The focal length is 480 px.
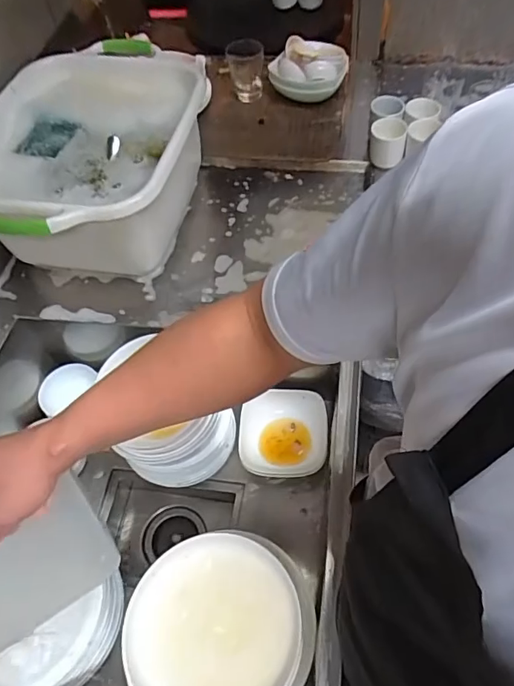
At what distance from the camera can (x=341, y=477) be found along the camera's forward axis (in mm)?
630

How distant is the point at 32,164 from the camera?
0.833 metres

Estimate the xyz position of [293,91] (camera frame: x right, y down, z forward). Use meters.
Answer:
(0.080, -0.529, 1.045)

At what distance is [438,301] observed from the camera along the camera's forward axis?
0.245 m

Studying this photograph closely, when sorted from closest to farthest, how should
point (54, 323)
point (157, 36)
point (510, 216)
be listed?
point (510, 216), point (54, 323), point (157, 36)

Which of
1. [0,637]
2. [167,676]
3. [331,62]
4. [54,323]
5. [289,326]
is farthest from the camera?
[331,62]

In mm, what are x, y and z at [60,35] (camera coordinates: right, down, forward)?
(-418, -659, 1106)

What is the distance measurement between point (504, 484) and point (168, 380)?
30.5 centimetres

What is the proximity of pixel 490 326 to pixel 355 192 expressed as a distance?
2.625ft

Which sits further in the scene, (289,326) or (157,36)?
(157,36)

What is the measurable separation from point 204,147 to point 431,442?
3.142 ft

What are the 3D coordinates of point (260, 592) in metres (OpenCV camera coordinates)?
(0.005, 0.338, 0.641)

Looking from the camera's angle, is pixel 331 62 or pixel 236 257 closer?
pixel 236 257

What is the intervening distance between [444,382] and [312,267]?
0.148 meters

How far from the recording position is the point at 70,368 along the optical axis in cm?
91.5

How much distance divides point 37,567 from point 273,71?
0.996 meters

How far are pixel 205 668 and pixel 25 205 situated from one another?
66.8 cm

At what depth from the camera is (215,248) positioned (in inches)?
34.63

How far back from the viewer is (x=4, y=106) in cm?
88.3

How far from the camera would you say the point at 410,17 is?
1.058 m

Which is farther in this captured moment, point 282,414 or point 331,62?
point 331,62

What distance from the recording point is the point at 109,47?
0.945 m

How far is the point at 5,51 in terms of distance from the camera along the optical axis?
104.2 centimetres
